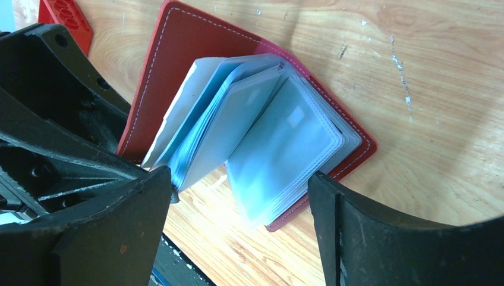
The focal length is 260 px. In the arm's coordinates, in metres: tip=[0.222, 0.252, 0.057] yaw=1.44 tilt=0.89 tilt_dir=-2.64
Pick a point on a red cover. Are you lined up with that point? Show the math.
Red cover: pixel (193, 36)
Going straight down, the gripper lands at: (255, 165)
Offset right in the picture ~ -0.013 m
Offset up in the picture ~ 0.074 m
Picture right, in the arm's axes = (cos(yaw), sin(yaw)) = (cos(1.44), sin(1.44)) = (0.130, 0.991)
Picture up, in the arm's axes = (-sin(yaw), cos(yaw)) = (-0.991, 0.130)
Move = offset right * picture right + offset up * picture up = -0.013 * (0.130, 0.991) + 0.074 * (-0.991, 0.130) = (-0.075, -0.003) m
Target = tip + move = (0.222, 0.252) + (-0.075, -0.003) = (0.147, 0.249) m
Distance to move = sqrt((-0.075)**2 + (-0.003)**2) = 0.075 m
Lined up (within 0.02 m)? 0.075 >= 0.02, so no
